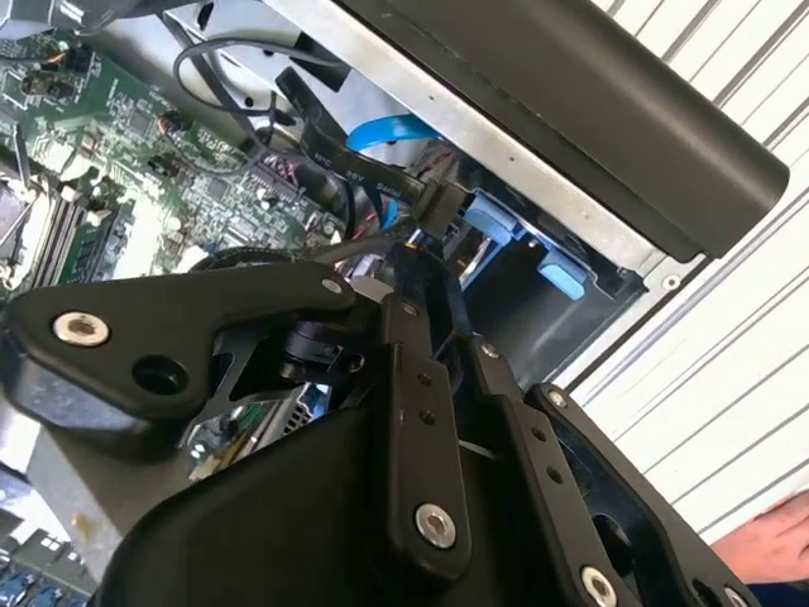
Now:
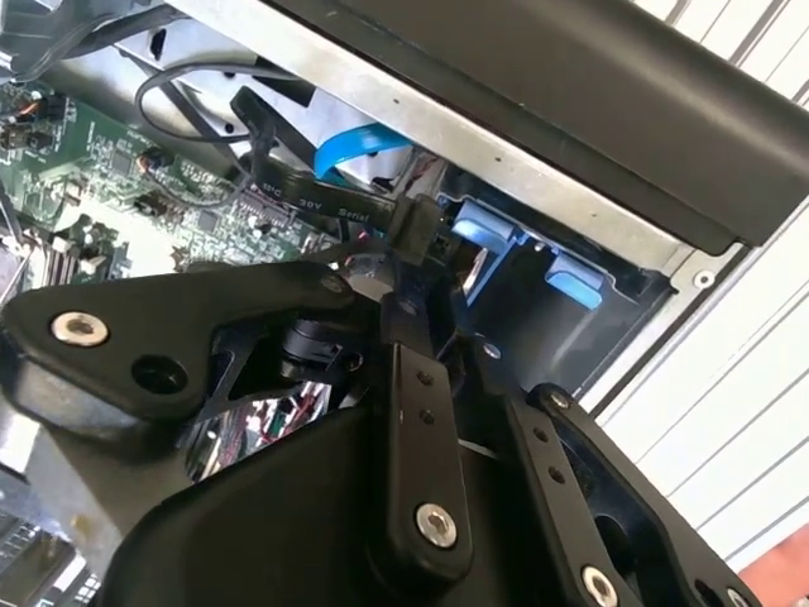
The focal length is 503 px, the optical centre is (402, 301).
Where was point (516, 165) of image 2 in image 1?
[526, 165]
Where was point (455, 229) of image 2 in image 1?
[466, 217]
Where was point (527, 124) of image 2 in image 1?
[540, 132]
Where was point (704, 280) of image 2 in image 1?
[671, 282]
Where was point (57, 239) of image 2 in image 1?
[66, 188]
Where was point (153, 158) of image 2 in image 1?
[174, 121]
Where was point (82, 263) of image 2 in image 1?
[89, 214]
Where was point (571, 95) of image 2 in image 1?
[580, 112]
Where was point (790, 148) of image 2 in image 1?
[752, 180]
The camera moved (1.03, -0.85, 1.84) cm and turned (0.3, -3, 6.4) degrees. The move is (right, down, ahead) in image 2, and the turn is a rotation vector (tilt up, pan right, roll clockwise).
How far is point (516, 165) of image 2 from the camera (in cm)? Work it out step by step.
Same point in image 1: (526, 165)
Lens distortion: small
Corrected for the turn = (526, 165) rotated by (-0.3, 3, -6.4) degrees = (538, 151)
Disparity in x = 538 - 516 = 22 px
Pixels from centre = 538 - 402 = 136 px
Depth = (focal length * move right - pixels from centre * move ahead) / disparity = (503 * 1.03 - 136 * 1.84) / 22 = (518.09 - 250.24) / 22 = 267.85 / 22 = 12.2 cm
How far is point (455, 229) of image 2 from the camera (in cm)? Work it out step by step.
Same point in image 1: (466, 217)
Lens distortion: small
Corrected for the turn = (466, 217) rotated by (-0.3, 3, -6.4) degrees = (483, 211)
Disparity in x = 483 - 455 = 28 px
Pixels from centre = 483 - 402 = 81 px
Depth = (focal length * move right - pixels from centre * move ahead) / disparity = (503 * 1.03 - 81 * 1.84) / 28 = (518.09 - 149.04) / 28 = 369.05 / 28 = 13.2 cm
